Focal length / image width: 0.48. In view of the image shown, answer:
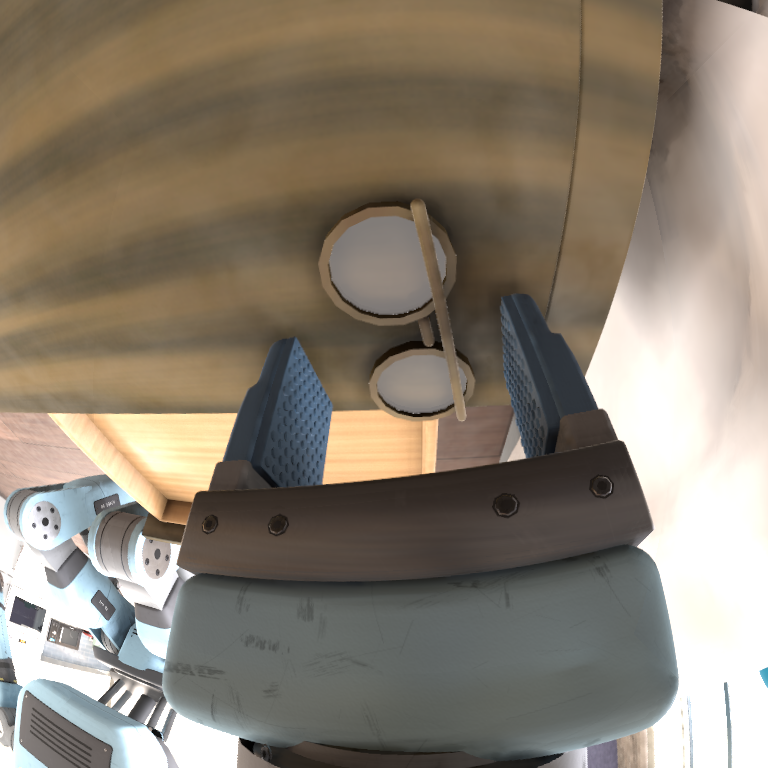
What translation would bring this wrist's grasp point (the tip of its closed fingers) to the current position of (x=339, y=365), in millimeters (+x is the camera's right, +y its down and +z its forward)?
(-26, 2, 19)

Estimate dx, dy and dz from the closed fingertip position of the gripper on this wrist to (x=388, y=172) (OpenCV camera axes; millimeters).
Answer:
(-7, -51, -37)

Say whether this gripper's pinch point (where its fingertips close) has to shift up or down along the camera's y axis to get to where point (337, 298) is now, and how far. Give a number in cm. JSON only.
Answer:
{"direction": "up", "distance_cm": 1.9}

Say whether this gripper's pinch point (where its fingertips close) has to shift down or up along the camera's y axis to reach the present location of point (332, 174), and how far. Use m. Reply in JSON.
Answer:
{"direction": "up", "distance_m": 0.051}

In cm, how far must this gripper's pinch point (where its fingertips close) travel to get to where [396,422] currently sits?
20.7

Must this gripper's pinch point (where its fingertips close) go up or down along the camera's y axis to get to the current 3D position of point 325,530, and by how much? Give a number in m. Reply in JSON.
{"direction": "down", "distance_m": 0.037}

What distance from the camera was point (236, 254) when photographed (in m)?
0.113

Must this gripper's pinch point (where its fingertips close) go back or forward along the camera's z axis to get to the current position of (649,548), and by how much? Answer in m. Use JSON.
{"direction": "forward", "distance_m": 0.029}

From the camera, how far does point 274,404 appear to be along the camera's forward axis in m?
0.103

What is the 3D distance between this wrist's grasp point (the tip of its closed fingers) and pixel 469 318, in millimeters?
27

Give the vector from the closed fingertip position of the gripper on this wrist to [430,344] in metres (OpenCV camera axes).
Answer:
(0.009, -0.005, 0.004)

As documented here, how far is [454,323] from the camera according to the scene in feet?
0.437

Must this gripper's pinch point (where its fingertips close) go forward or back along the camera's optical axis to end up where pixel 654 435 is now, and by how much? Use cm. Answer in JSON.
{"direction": "forward", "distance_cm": 4.9}

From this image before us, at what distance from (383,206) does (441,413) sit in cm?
9.5

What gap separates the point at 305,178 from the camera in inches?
3.74

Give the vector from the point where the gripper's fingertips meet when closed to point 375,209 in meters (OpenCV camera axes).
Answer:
(-0.010, -0.040, -0.033)

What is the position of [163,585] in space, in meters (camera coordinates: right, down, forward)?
(-0.414, 0.378, 0.537)

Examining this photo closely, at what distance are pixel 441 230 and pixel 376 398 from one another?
0.255ft

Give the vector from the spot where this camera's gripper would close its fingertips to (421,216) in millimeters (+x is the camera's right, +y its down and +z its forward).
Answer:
(2, -37, -36)

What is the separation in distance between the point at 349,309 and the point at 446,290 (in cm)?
3.3
